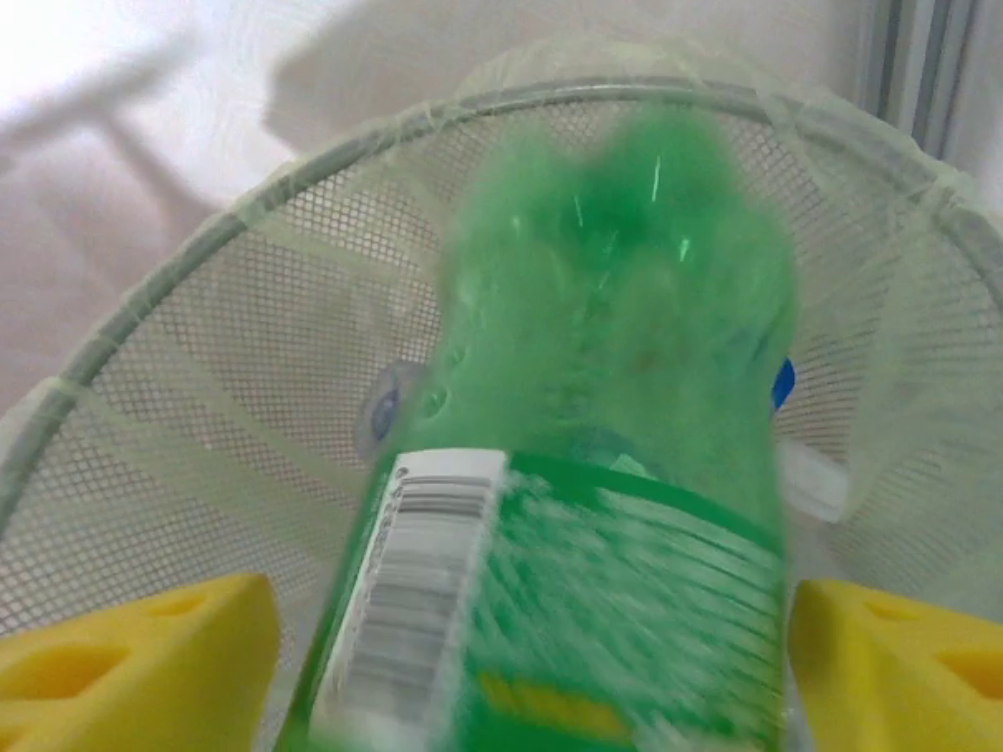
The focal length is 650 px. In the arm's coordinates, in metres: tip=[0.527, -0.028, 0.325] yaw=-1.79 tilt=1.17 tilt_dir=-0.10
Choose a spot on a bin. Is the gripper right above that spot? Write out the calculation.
Bin: at (201, 274)
Spot straight below the gripper: (533, 611)
Error right in the picture ≈ -0.131 m
Error up in the picture ≈ 0.140 m
Picture right, in the arm's axes = (cos(yaw), sin(yaw)) = (cos(-1.79), sin(-1.79)) = (-0.217, -0.976)
Picture up, in the arm's axes = (-sin(yaw), cos(yaw)) = (0.976, -0.217)
Move = error right × picture right + error up × picture up = -0.131 × (-0.217, -0.976) + 0.140 × (0.976, -0.217) = (0.165, 0.097) m
New position = tip + move = (0.527, -0.028) + (0.165, 0.097) = (0.692, 0.069) m
Length of the move = √(0.165² + 0.097²) = 0.191 m
Lined up (within 0.02 m)? 0.191 ≥ 0.02, so no
